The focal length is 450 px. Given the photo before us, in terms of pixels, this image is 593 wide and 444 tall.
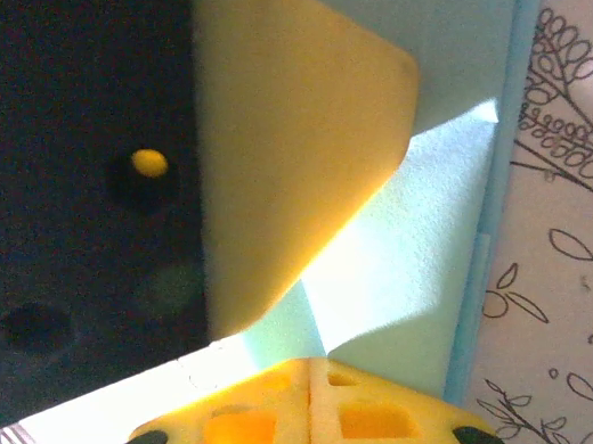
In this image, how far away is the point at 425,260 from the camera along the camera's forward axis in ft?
0.241

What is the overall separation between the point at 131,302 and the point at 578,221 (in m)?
0.058

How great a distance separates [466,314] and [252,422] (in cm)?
3.9

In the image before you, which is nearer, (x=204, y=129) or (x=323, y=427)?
(x=204, y=129)

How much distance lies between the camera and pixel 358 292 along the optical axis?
3.27 inches

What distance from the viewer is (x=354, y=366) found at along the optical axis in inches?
3.56

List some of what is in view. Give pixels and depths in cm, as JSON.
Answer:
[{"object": "paper", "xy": [425, 256], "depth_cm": 7.3}]

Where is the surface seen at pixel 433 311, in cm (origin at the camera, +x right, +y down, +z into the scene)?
(2.4, 1.5, 7.6)

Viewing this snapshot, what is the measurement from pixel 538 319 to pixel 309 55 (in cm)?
5.6

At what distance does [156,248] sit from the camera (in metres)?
0.039

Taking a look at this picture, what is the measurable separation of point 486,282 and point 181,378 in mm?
98

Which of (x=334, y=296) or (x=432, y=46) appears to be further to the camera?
(x=334, y=296)

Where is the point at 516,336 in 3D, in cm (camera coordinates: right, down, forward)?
(3.5, 1.8, 7.1)

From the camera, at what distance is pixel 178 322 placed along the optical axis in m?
0.043

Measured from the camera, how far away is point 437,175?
0.222 feet

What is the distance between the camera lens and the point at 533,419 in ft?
0.246

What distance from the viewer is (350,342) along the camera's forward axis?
0.291ft

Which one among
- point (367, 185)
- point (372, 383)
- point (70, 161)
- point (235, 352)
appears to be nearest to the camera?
point (70, 161)
